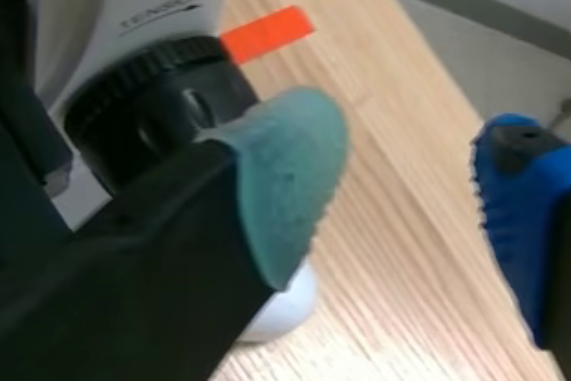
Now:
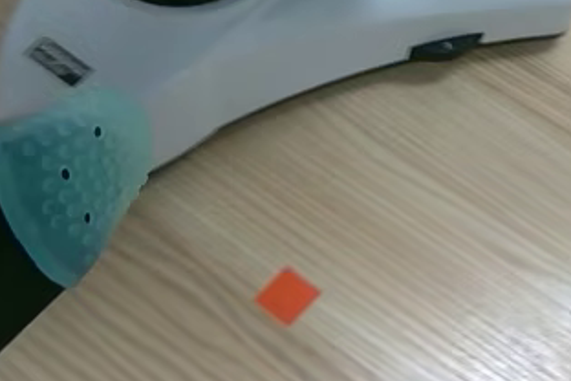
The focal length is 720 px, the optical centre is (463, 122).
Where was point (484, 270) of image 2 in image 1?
out of view
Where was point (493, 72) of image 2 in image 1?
hidden
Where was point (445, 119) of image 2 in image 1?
out of view
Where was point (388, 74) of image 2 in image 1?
hidden
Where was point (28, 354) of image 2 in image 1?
out of view
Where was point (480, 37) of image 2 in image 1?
hidden
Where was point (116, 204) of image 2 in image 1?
on the gripper
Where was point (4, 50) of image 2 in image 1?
out of view
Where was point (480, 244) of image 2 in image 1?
out of view
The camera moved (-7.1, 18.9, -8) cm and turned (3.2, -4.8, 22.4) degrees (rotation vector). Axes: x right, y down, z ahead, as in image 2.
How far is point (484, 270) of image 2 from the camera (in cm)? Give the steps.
Same point in image 1: out of view, so can't triangulate
Estimated depth: about 32.6 cm
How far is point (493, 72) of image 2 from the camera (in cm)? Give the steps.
Same point in image 1: hidden, so can't triangulate
Estimated depth: about 39.7 cm
